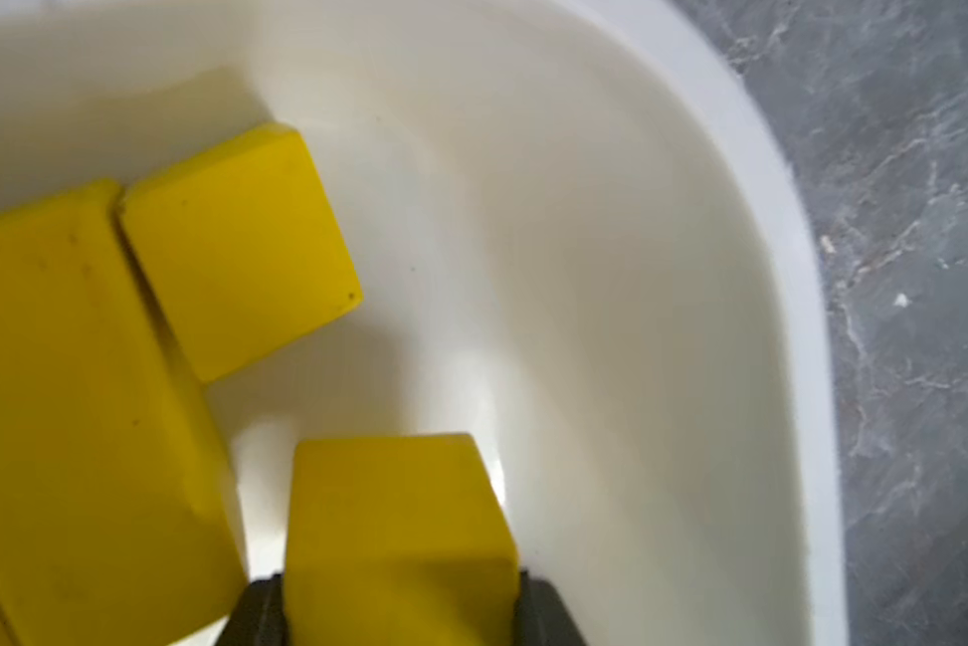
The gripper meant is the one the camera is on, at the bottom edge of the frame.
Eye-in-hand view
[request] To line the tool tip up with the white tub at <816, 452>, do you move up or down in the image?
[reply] up
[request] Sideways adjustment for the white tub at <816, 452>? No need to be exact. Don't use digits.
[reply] forty-four millimetres right
